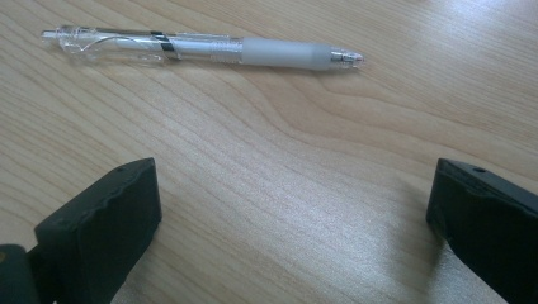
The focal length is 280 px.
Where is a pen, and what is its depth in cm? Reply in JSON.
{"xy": [203, 48], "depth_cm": 12.3}
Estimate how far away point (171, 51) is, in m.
0.123
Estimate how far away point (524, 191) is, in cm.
6.4
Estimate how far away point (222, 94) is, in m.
0.121
